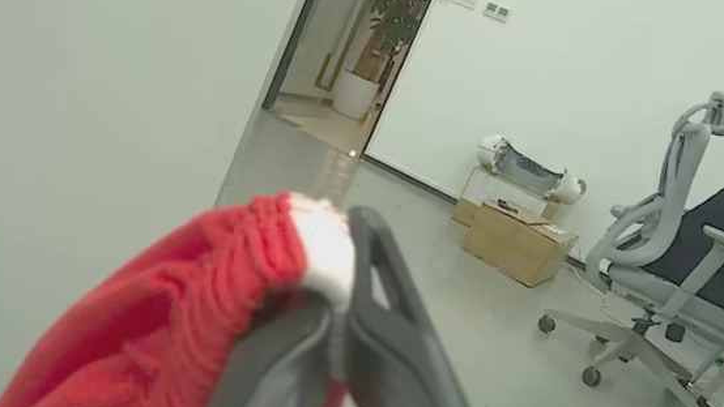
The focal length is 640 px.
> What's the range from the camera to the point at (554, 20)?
381.3 cm
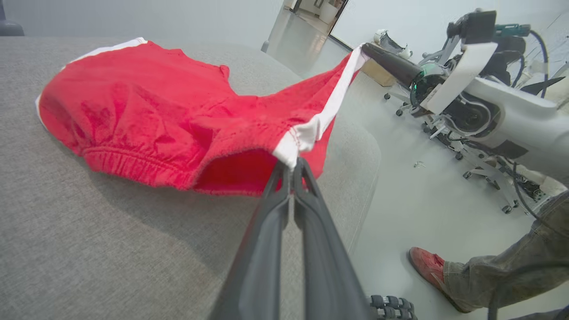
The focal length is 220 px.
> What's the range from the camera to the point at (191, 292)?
15.4 cm
